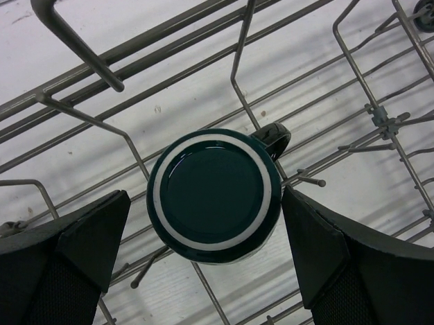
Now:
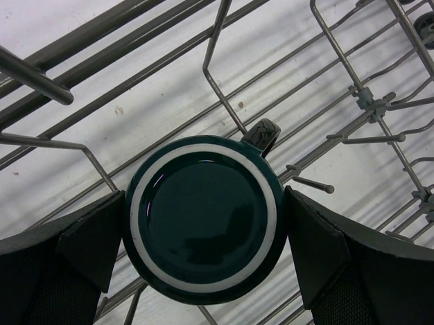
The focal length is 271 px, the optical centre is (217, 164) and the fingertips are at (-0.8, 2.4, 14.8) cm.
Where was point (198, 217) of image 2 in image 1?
[205, 191]
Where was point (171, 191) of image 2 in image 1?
[187, 168]
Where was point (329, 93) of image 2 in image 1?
[348, 110]
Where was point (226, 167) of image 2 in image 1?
[234, 154]
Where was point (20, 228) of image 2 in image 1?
[66, 197]
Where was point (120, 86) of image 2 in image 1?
[159, 85]
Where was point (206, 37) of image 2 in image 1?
[232, 50]
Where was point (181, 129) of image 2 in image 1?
[207, 128]
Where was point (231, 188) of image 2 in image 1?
[235, 172]
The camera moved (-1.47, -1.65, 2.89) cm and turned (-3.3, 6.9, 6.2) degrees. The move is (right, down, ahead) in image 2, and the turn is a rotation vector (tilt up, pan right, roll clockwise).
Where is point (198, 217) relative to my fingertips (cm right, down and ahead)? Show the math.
Same point in image 1: (205, 191)
Lens distortion: small
Without the rotation = (205, 191) rotated by (3.3, -6.9, -6.2) degrees = (174, 178)
Shift in y = 178 − 217 = -39 px
Pixels from centre = 178 − 164 = 14 px
Depth = (focal length × move down − pixels from centre × move ahead) ÷ shift = (271 × (-1.65) − 14 × 2.89) ÷ (-39) = (-447.15 − 40.46) ÷ (-39) = -487.61 ÷ (-39) = 12.5 cm
Right of the camera = (x − centre x) × depth ÷ focal length = (198 − 217) × 12.5 ÷ 271 = -0.9 cm
Down from the camera = (y − centre y) × depth ÷ focal length = (217 − 164) × 12.5 ÷ 271 = 2.4 cm
Offset = (right, down, depth) − fingertips = (-0.9, 2.4, 12.5) − (-0.8, 2.4, 14.8) = (-0.1, 0.0, -2.3) cm
Between the fingers? maybe
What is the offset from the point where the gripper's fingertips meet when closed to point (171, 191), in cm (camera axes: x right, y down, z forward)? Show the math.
Same point in image 1: (187, 168)
Lens distortion: small
Without the rotation = (187, 168) rotated by (3.3, -6.9, -6.2) degrees = (153, 157)
Shift in y = 157 − 191 = -34 px
Pixels from centre = 157 − 164 = -7 px
Depth = (focal length × move down − pixels from centre × move ahead) ÷ shift = (271 × (-1.65) − (-7) × 2.89) ÷ (-34) = (-447.15 − (-20.23)) ÷ (-34) = -426.92 ÷ (-34) = 12.6 cm
Right of the camera = (x − centre x) × depth ÷ focal length = (171 − 217) × 12.6 ÷ 271 = -2.1 cm
Down from the camera = (y − centre y) × depth ÷ focal length = (191 − 164) × 12.6 ÷ 271 = 1.3 cm
Offset = (right, down, depth) − fingertips = (-2.1, 1.3, 12.6) − (-0.8, 2.4, 14.8) = (-1.3, -1.1, -2.2) cm
Between the fingers? no
